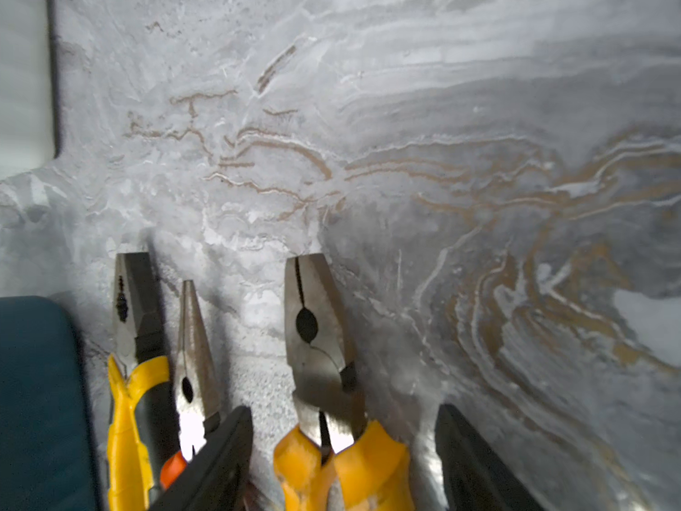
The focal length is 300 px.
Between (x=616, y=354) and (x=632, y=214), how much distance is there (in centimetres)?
3.2

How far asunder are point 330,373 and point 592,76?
10.2cm

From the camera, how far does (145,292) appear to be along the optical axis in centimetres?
15.6

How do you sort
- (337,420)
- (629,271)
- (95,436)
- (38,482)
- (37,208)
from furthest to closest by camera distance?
(37,208), (95,436), (38,482), (337,420), (629,271)

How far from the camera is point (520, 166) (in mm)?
81

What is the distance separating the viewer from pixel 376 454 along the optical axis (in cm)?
9.1

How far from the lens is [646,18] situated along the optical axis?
0.068 metres

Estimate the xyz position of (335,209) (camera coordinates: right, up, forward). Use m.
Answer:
(-0.002, 0.016, 0.109)

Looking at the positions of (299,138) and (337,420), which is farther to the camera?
(299,138)

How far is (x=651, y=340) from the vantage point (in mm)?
70

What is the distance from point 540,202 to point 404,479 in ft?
0.281

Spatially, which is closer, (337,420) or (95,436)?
(337,420)

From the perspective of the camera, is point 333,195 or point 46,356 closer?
point 333,195

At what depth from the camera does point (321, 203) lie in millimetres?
112

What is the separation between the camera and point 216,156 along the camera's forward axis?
0.450 feet

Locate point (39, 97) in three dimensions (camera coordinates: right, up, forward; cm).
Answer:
(-19.7, 9.7, 20.2)

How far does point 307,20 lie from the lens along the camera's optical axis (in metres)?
0.111

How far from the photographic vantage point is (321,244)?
0.113 meters

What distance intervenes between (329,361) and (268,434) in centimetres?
6.1

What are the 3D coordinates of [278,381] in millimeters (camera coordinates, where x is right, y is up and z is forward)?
(-26, -49, 127)

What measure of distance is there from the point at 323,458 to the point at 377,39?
13.0 cm

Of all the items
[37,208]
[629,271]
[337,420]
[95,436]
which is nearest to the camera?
[629,271]
